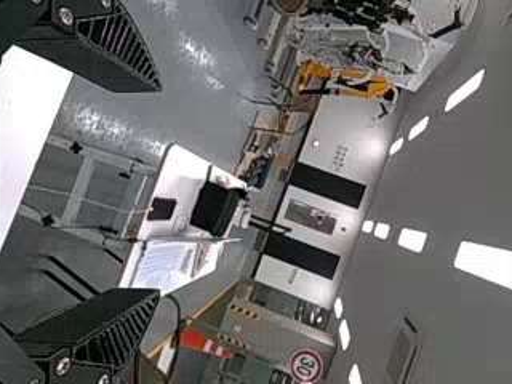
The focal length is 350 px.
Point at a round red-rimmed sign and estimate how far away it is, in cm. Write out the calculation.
Position in the image: (306, 360)
Endpoints: (290, 365), (322, 365)
Size in pixels = 322 - 290 = 32 px
Real size ≈ 44.5 cm
Distance from the camera = focal length · real size / size in pixels = 350 · 44.5 / 32 = 486.7 cm
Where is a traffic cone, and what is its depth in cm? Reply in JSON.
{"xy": [194, 340], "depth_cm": 456.1}
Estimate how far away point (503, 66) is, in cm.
400.1
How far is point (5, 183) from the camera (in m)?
0.493
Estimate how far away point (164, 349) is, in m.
4.334
